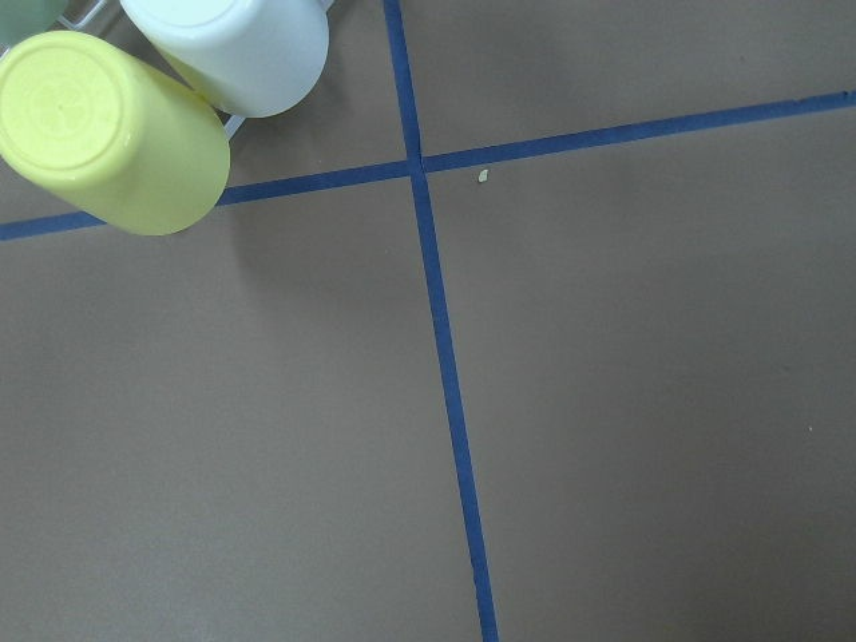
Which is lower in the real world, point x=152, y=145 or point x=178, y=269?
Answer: Point x=178, y=269
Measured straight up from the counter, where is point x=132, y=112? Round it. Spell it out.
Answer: Sixteen centimetres
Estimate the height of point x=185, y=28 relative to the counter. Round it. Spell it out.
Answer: Fifteen centimetres
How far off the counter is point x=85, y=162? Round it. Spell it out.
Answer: Sixteen centimetres
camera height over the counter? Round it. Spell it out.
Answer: Thirty-eight centimetres
